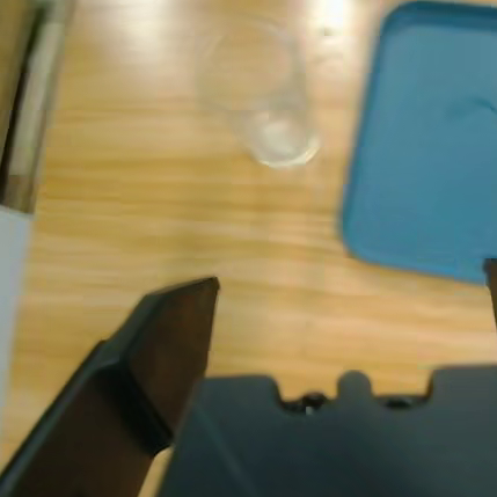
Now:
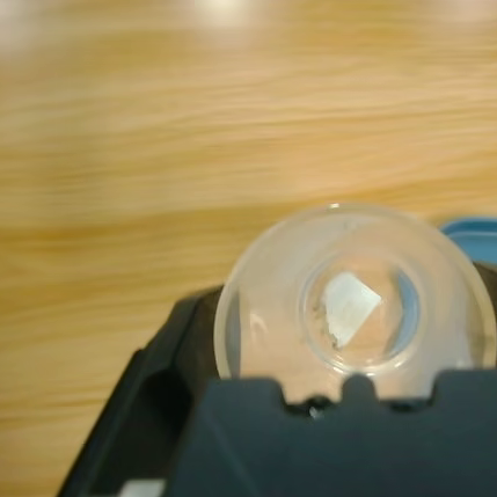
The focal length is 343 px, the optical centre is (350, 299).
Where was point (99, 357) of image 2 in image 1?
[149, 82]
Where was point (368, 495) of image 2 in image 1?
on the gripper
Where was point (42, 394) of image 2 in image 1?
[108, 102]
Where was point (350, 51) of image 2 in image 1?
out of view
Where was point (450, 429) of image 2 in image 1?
on the gripper
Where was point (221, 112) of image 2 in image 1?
out of view
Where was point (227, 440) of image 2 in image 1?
on the gripper
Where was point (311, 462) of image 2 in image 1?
on the gripper
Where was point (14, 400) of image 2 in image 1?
[90, 105]
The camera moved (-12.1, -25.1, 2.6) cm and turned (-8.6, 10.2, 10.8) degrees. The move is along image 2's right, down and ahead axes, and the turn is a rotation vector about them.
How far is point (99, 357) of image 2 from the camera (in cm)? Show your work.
Match in image 1: (149, 82)
Lens distortion: small
Corrected for the turn = (149, 82) rotated by (8.6, -10.2, -10.8) degrees = (-33, 20)
Shift in y = 20 - 357 = -337 px
Pixels from centre = 20 - 299 = -279 px
Depth = (focal length × move down - pixels from centre × move ahead) / shift = (343 × (-25.1) - (-279) × 2.6) / (-337) = (-8609.3 - (-725.4)) / (-337) = -7883.9 / (-337) = 23.4 cm
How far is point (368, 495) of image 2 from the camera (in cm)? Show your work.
Match in image 1: it moves with the camera, so can't triangulate
Depth ≈ 4.2 cm
